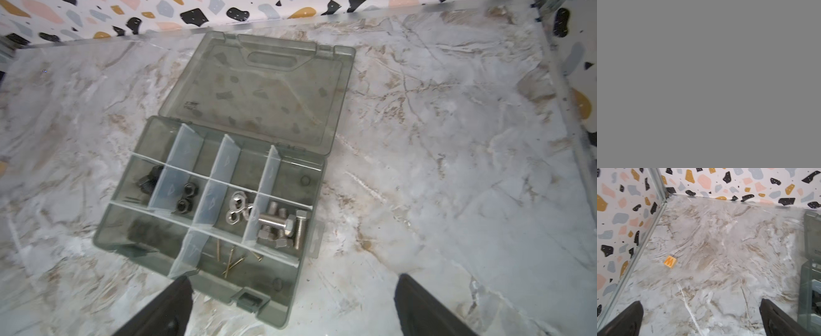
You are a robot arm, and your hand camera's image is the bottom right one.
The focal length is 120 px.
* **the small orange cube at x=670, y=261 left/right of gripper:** left
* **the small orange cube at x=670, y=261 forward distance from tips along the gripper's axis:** 24.1 cm
